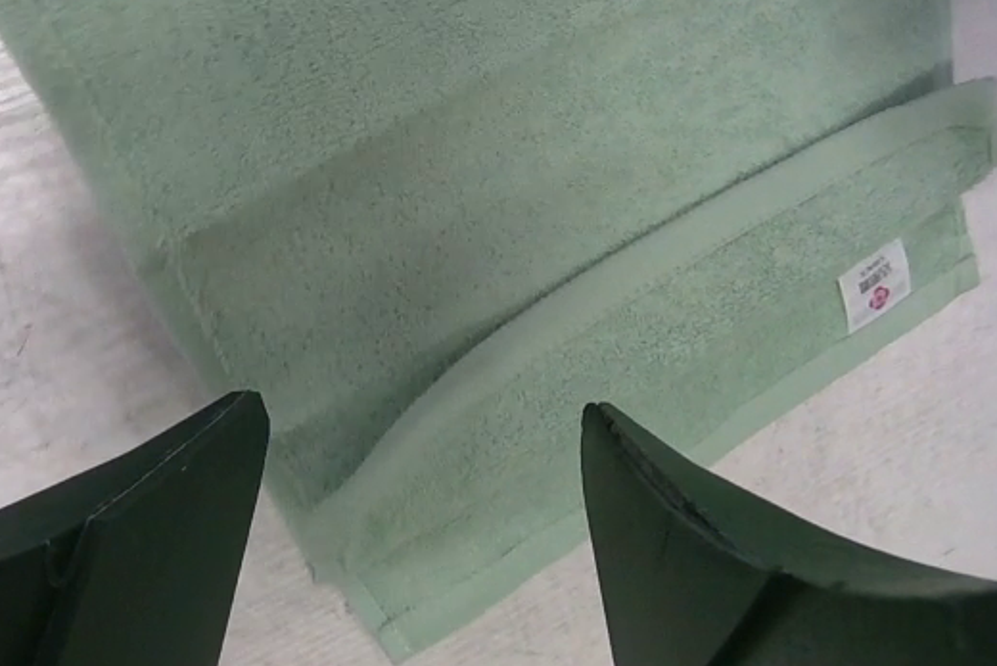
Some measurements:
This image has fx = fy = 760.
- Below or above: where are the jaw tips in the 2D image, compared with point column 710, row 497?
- above
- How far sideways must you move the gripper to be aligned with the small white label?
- right 15.7cm
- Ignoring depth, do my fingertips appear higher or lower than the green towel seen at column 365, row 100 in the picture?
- lower
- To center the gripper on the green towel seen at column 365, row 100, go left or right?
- left
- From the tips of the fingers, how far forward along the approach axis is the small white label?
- ~10.2cm
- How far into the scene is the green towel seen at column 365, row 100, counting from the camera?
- ~18.7cm
